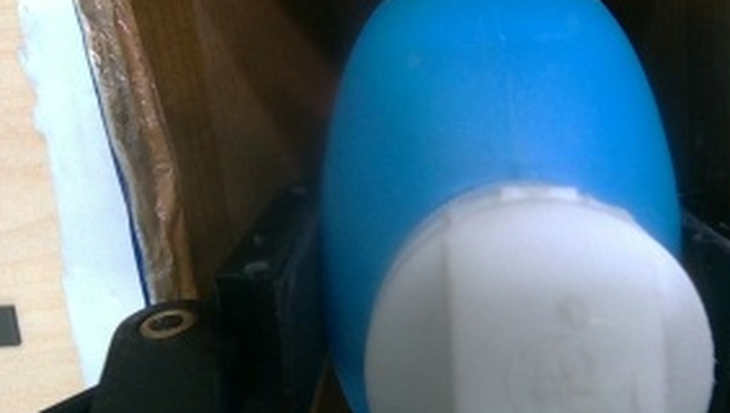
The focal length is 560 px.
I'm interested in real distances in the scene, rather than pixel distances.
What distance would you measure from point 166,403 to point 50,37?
0.251m

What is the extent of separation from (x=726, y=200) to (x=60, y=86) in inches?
10.66

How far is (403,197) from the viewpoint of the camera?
7.1 cm

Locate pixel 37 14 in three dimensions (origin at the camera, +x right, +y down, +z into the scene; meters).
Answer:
(-0.142, -0.085, 0.260)

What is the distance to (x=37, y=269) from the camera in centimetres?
30.0

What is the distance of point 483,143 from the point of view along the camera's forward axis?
6.7cm

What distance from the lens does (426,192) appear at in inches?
2.70

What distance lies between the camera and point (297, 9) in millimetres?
175

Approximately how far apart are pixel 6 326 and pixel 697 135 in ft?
1.092

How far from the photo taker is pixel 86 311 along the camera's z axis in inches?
11.37

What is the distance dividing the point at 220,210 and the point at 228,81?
3.4cm

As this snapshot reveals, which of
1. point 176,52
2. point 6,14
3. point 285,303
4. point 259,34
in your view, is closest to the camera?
point 285,303

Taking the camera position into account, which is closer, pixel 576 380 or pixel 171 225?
pixel 576 380

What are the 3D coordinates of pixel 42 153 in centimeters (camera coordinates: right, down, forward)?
(-15.2, -2.6, 28.6)

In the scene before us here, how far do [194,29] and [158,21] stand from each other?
0.042ft

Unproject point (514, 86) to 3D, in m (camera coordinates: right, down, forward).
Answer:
(0.019, -0.015, 0.068)

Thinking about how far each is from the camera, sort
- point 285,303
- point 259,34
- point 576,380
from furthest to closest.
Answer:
point 259,34 > point 285,303 > point 576,380

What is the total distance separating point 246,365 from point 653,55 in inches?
3.26

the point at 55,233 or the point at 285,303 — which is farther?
the point at 55,233

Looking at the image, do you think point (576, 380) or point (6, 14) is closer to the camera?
point (576, 380)

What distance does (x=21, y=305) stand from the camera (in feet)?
1.004

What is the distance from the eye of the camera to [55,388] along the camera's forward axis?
12.31 inches

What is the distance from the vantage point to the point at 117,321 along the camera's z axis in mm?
286
